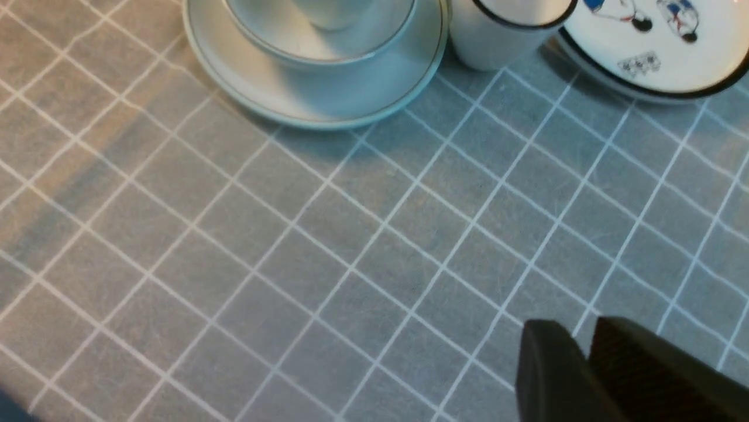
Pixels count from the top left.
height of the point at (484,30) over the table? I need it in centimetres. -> Relative to the table, the height of the point at (484,30) is 6.3 centimetres.
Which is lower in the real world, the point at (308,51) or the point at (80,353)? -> The one that's lower is the point at (80,353).
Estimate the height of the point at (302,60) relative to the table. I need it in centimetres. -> Relative to the table, the height of the point at (302,60) is 4.7 centimetres.
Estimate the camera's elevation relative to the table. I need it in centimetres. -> The camera is 33.9 centimetres above the table.
